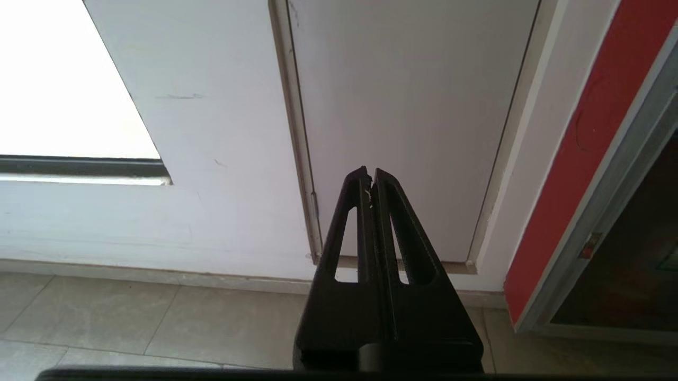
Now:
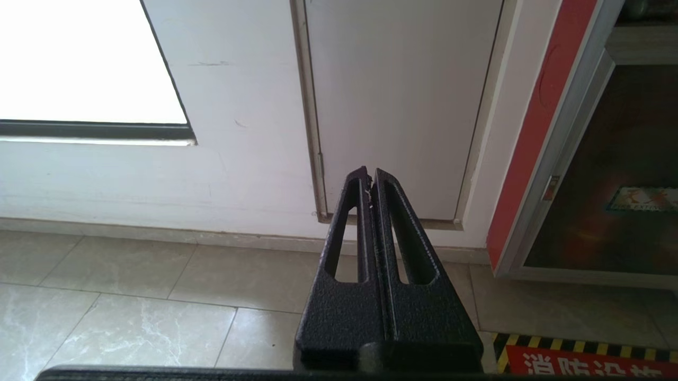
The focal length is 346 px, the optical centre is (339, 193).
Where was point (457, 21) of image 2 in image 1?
[477, 47]
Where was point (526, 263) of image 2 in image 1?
[554, 320]
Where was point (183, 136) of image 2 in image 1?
[156, 173]
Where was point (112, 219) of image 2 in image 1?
[85, 259]
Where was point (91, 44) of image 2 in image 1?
[43, 72]
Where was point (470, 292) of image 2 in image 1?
[486, 343]
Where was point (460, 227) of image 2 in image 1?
[473, 270]
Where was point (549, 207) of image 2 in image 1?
[586, 264]
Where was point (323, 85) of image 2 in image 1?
[315, 119]
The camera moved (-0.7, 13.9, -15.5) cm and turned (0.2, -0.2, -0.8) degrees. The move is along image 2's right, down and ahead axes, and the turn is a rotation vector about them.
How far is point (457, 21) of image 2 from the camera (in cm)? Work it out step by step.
Same point in image 1: (477, 47)
Lens distortion: small
With the camera's turn undone = (477, 47) rotated by (-0.2, 0.2, 0.8) degrees = (480, 50)
Parallax in y = 50 - 21 = 29 px
Pixels from centre = 50 - 193 = -143 px
Depth = (focal length × move down - pixels from centre × move ahead) / parallax = (346 × 13.9 - (-143) × (-15.5)) / 29 = (4809.4 - 2216.5) / 29 = 2592.9 / 29 = 89.4 cm
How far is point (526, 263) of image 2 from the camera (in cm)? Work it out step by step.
Same point in image 1: (554, 320)
Lens distortion: small
With the camera's turn undone = (554, 320) rotated by (-0.2, 0.2, 0.8) degrees = (554, 325)
Parallax in y = 325 - 263 = 62 px
Pixels from centre = 325 - 193 = 132 px
Depth = (focal length × move down - pixels from centre × move ahead) / parallax = (346 × 13.9 - 132 × (-15.5)) / 62 = (4809.4 - (-2046)) / 62 = 6855.4 / 62 = 110.6 cm
